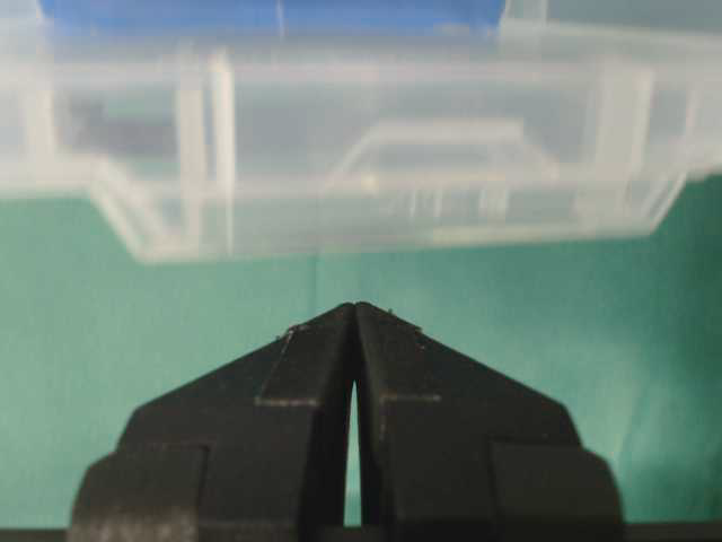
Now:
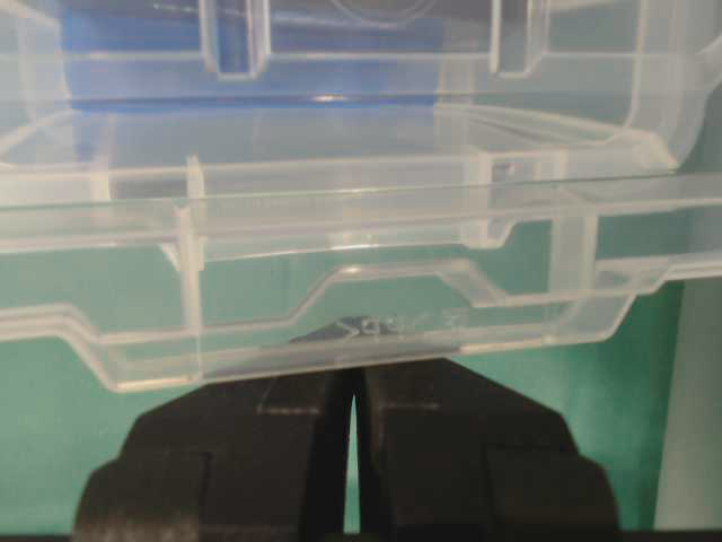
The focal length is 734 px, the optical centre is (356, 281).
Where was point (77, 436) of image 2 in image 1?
[55, 422]
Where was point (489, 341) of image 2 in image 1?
moved
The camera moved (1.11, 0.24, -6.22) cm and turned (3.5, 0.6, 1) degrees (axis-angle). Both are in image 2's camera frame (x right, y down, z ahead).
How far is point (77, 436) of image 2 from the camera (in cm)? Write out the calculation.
Match in image 1: (55, 422)
Lens distortion: small
Corrected for the turn = (55, 422) rotated by (-3.5, -0.6, -1) degrees = (45, 475)
Parallax in y = 475 - 436 = 39 px
Pixels from centre = 475 - 281 = 194 px
Depth = (focal length · move down - pixels from centre · move ahead) / parallax = (734 · 0.24 - 194 · (-6.22)) / 39 = (176.16 - (-1206.68)) / 39 = 1382.84 / 39 = 35.5 cm
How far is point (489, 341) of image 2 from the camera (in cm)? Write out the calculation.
Match in image 1: it moved, so can't triangulate
Depth ≈ 11.9 cm
